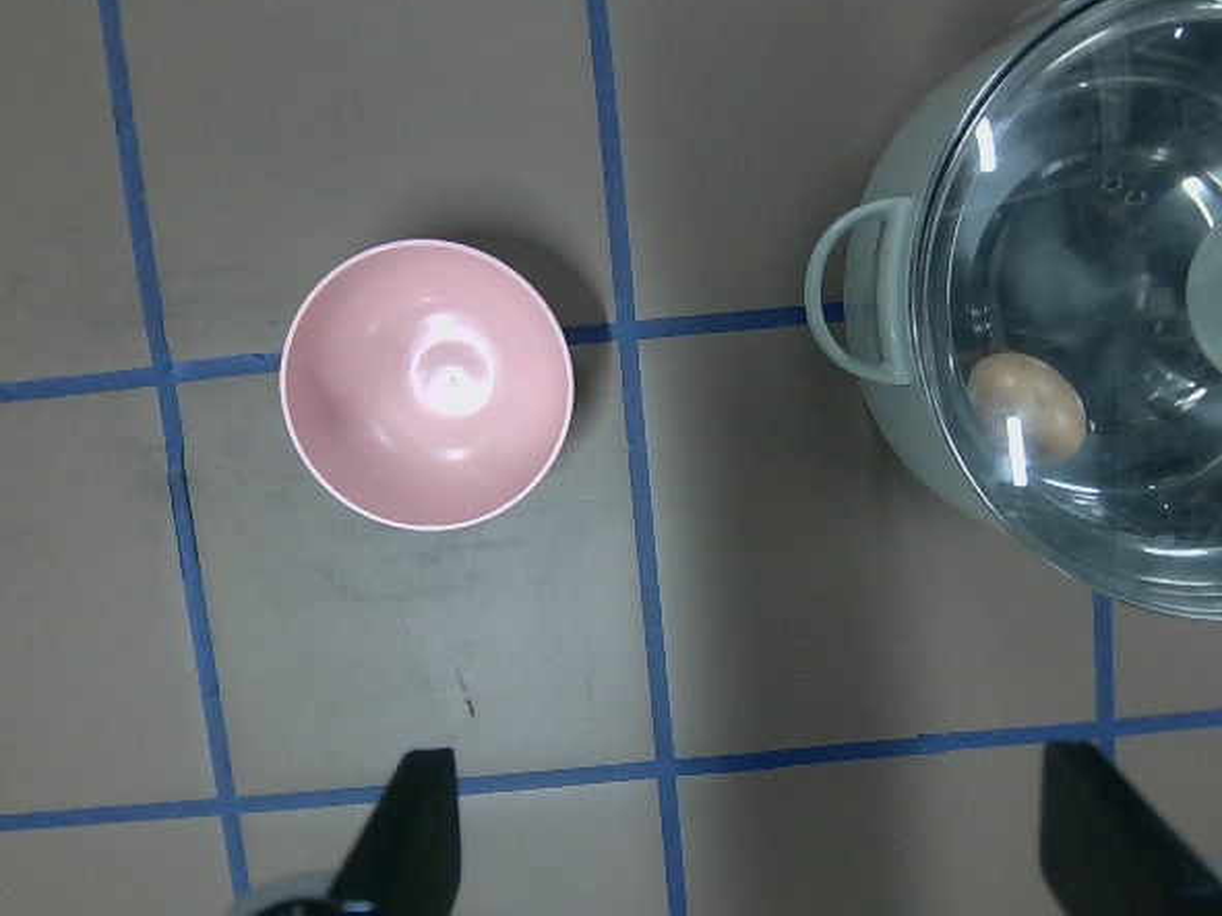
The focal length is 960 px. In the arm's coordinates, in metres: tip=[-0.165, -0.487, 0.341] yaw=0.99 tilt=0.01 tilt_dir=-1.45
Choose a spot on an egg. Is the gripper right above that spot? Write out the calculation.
Egg: pixel (1014, 383)
Going straight down, the gripper lands at: (694, 460)
Gap right in the image ≈ 0.139 m
Gap up in the image ≈ 0.045 m
Image right, in the arm's axes = (cos(yaw), sin(yaw)) = (cos(0.99), sin(0.99)) = (0.549, 0.836)
Image up, in the arm's axes = (-sin(yaw), cos(yaw)) = (-0.836, 0.549)
Move = gap right * image right + gap up * image up = 0.139 * (0.549, 0.836) + 0.045 * (-0.836, 0.549) = (0.039, 0.141) m
New position = tip + move = (-0.165, -0.487) + (0.039, 0.141) = (-0.126, -0.346) m
Distance to move = sqrt(0.039^2 + 0.141^2) = 0.146 m
Lined up (within 0.02 m)? 0.146 >= 0.02, so no
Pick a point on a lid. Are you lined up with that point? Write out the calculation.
Lid: pixel (1119, 321)
Going straight down, the gripper lands at: (694, 460)
Gap right in the image ≈ 0.200 m
Gap up in the image ≈ 0.071 m
Image right, in the arm's axes = (cos(yaw), sin(yaw)) = (cos(0.99), sin(0.99)) = (0.549, 0.836)
Image up, in the arm's axes = (-sin(yaw), cos(yaw)) = (-0.836, 0.549)
Move = gap right * image right + gap up * image up = 0.200 * (0.549, 0.836) + 0.071 * (-0.836, 0.549) = (0.050, 0.206) m
New position = tip + move = (-0.165, -0.487) + (0.050, 0.206) = (-0.115, -0.281) m
Distance to move = sqrt(0.050^2 + 0.206^2) = 0.212 m
Lined up (within 0.02 m)? 0.212 >= 0.02, so no
